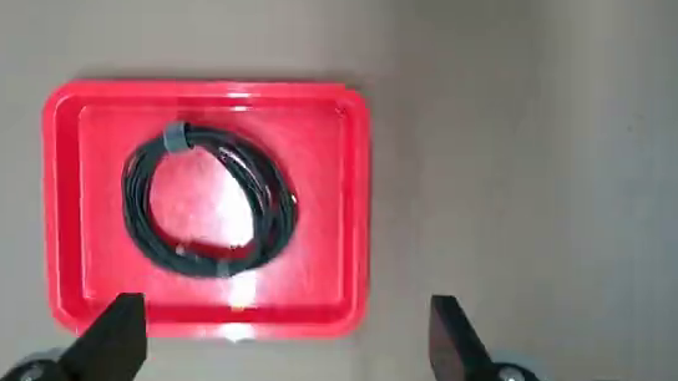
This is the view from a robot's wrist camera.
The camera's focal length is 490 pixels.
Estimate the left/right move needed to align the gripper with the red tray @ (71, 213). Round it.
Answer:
0.26 metres to the left
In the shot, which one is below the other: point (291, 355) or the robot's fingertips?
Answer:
Point (291, 355)
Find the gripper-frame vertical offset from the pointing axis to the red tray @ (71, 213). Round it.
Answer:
0.07 metres down
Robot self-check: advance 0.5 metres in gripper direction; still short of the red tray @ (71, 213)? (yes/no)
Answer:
No
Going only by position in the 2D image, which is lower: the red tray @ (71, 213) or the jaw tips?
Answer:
The jaw tips
